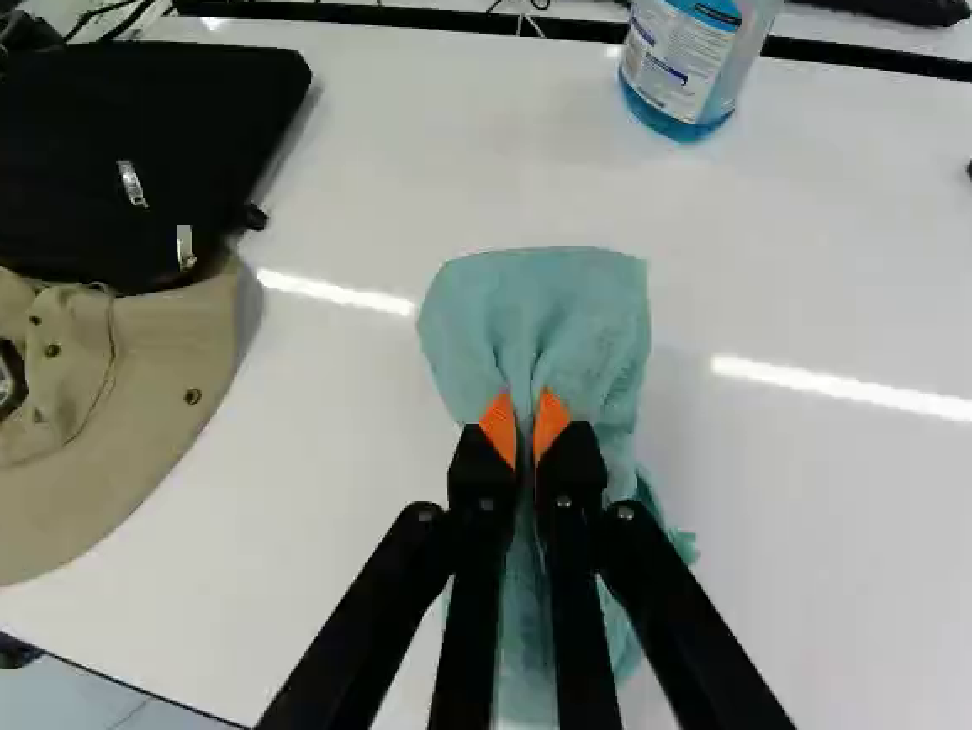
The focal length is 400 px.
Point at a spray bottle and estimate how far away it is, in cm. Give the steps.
Pixel: (683, 36)
Edge pixels: (632, 9), (767, 36)
Span in the image = √((767 - 632)² + (36 - 9)²) = 138 px
Actual span ≈ 10.4 cm
Distance from the camera = focal length · actual span / span in the image = 400 · 10.4 / 138 = 30.1 cm
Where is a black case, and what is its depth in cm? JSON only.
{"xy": [128, 150], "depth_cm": 31.5}
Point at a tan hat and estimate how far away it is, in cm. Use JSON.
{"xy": [125, 411], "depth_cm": 27.6}
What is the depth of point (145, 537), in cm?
24.9
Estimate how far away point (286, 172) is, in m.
0.36
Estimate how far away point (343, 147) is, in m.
0.37
